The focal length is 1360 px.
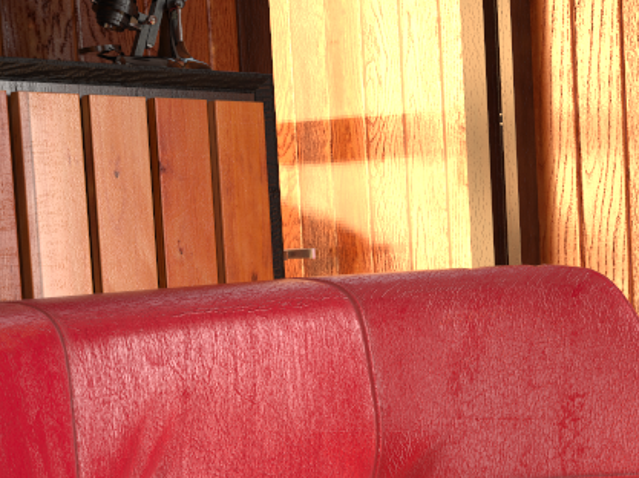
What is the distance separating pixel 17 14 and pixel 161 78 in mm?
316

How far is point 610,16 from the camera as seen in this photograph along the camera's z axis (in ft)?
8.57

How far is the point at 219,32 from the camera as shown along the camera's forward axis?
224cm

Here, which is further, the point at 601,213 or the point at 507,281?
the point at 601,213

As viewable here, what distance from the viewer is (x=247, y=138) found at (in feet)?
6.11

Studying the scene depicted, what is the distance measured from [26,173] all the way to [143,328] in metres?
0.84

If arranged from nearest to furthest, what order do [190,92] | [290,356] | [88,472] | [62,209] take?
[88,472] < [290,356] < [62,209] < [190,92]

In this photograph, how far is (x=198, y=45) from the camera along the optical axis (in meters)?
2.21

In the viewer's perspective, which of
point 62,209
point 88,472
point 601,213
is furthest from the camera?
point 601,213

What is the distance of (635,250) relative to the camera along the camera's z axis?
8.48 ft

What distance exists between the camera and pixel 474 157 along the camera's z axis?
2795mm

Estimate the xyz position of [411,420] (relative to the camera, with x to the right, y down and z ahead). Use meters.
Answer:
(0.06, 0.13, 0.96)

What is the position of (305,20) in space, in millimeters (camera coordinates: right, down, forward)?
(-26, -478, 3061)

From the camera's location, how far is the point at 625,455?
948mm

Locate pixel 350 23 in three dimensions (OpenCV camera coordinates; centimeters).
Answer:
(7, -46, 299)

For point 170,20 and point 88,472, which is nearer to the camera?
point 88,472

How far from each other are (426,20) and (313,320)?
6.59 feet

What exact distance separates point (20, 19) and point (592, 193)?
1171 millimetres

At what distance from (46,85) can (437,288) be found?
2.81 feet

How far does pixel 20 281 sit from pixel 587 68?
4.52ft

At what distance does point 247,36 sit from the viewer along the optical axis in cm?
227

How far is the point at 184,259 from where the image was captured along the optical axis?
1787 millimetres

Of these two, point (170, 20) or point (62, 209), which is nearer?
point (62, 209)
